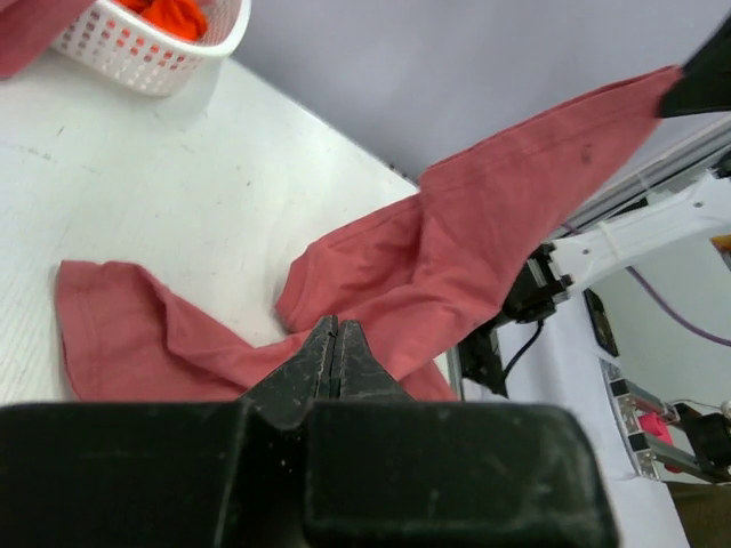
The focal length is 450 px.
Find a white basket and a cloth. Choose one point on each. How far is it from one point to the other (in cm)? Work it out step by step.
White basket: at (112, 40), depth ~ 37.1 cm
Cloth: at (425, 268), depth ~ 36.3 cm
Offset in the image plane ~ 32.3 cm
Depth offset = 37.1 - 36.3 = 0.8 cm
Straight-line distance = sqrt(offset in the image plane**2 + depth offset**2) = sqrt(32.3**2 + 0.8**2) = 32.3 cm
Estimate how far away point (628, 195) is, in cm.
77.5
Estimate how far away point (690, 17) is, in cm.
59.6
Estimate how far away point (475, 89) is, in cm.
66.9
